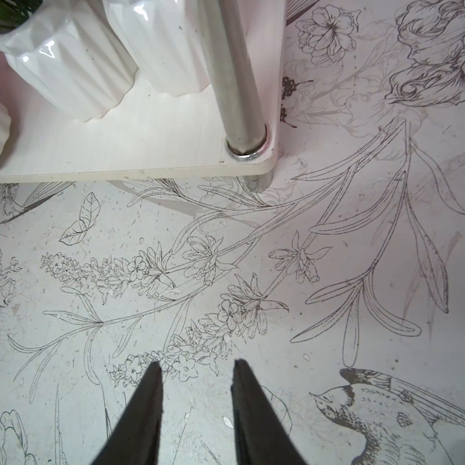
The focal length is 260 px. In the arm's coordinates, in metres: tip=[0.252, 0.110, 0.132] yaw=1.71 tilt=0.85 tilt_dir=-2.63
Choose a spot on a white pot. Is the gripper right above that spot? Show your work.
White pot: at (64, 50)
Spot straight below the gripper: (256, 346)
Offset right in the picture ≈ -0.100 m
Offset up in the picture ≈ 0.185 m
Picture right, in the arm's axes = (cos(yaw), sin(yaw)) = (cos(1.71), sin(1.71)) = (-0.139, 0.990)
Picture up, in the arm's axes = (-sin(yaw), cos(yaw)) = (-0.990, -0.139)
Move = offset right * picture right + offset up * picture up = -0.100 * (-0.139, 0.990) + 0.185 * (-0.990, -0.139) = (-0.169, -0.125) m
Target = tip + move = (0.252, 0.110) + (-0.169, -0.125) = (0.083, -0.015) m
Distance to move = sqrt((-0.169)^2 + (-0.125)^2) = 0.210 m
Lined up (within 0.02 m)? 0.210 >= 0.02, so no
